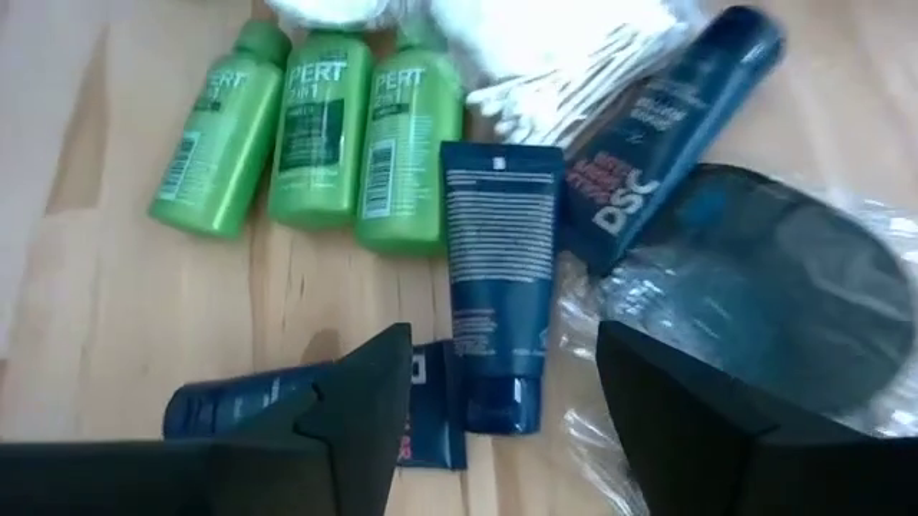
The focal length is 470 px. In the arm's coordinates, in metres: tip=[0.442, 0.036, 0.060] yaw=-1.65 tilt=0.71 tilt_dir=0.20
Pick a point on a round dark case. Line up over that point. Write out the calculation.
Round dark case: at (782, 288)
Going straight down, the gripper lands at: (531, 355)
Offset right in the picture ≈ 0.078 m
Offset up in the picture ≈ 0.019 m
Picture right, in the arm's axes = (cos(yaw), sin(yaw)) = (cos(-1.65), sin(-1.65)) = (-0.079, -0.997)
Picture up, in the arm's axes = (-sin(yaw), cos(yaw)) = (0.997, -0.079)
Move = offset right × picture right + offset up × picture up = 0.078 × (-0.079, -0.997) + 0.019 × (0.997, -0.079) = (0.013, -0.079) m
Goal = tip + move = (0.442, 0.036) + (0.013, -0.079) = (0.455, -0.043) m
Length of the move = √(0.013² + (-0.079)²) = 0.080 m
Lined up before the move (within 0.02 m)? 0.080 ≥ 0.02, so no
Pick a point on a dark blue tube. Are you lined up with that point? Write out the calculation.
Dark blue tube: at (497, 278)
Going straight down, the gripper lands at: (531, 355)
Offset right in the picture ≈ -0.010 m
Offset up in the picture ≈ 0.023 m
Picture right, in the arm's axes = (cos(yaw), sin(yaw)) = (cos(-1.65), sin(-1.65)) = (-0.079, -0.997)
Picture up, in the arm's axes = (-sin(yaw), cos(yaw)) = (0.997, -0.079)
Move = offset right × picture right + offset up × picture up = -0.010 × (-0.079, -0.997) + 0.023 × (0.997, -0.079) = (0.024, 0.008) m
Goal = tip + move = (0.442, 0.036) + (0.024, 0.008) = (0.466, 0.044) m
Length of the move = √(0.024² + 0.008²) = 0.025 m
Lined up (within 0.02 m)? 0.025 ≥ 0.02, so no
